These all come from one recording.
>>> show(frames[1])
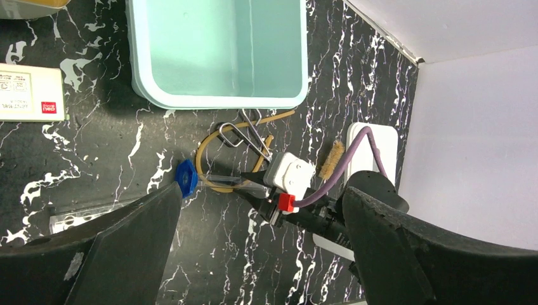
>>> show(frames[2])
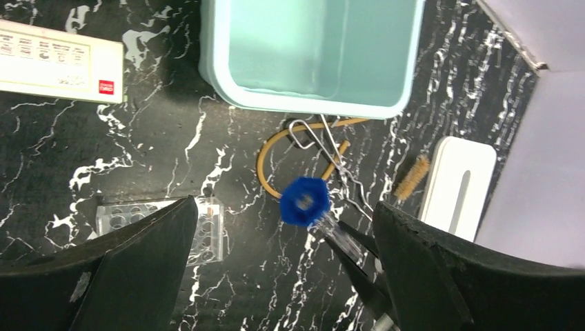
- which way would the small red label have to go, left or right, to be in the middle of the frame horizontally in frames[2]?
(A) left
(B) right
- (B) right
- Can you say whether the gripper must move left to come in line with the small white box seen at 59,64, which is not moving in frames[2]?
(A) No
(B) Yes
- (B) Yes
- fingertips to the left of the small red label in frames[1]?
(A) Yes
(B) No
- (B) No
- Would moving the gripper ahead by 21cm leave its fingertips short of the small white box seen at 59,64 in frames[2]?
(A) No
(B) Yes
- (A) No
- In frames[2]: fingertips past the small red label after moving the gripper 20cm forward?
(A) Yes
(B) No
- (A) Yes
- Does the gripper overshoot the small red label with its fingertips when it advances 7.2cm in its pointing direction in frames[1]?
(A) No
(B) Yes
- (A) No
